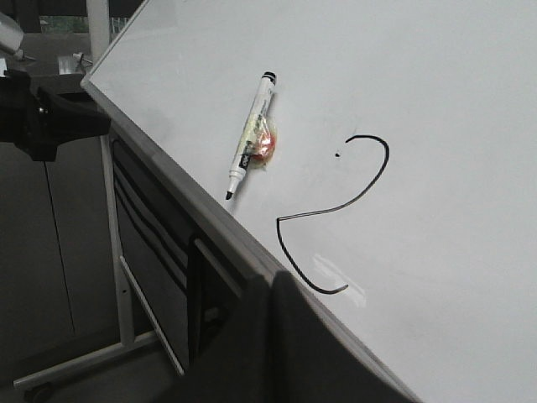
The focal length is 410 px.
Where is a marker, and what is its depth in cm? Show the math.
Location: (262, 101)
Opposite edges: (229, 198), (271, 72)
Size in the image = sqrt((271 - 229)^2 + (198 - 72)^2) = 133 px
Actual size ≈ 13.2 cm
Distance = focal length * actual size / size in the image = 410 * 13.2 / 133 = 40.7 cm
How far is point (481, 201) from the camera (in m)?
0.25
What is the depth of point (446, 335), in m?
0.23
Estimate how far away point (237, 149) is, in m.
0.39
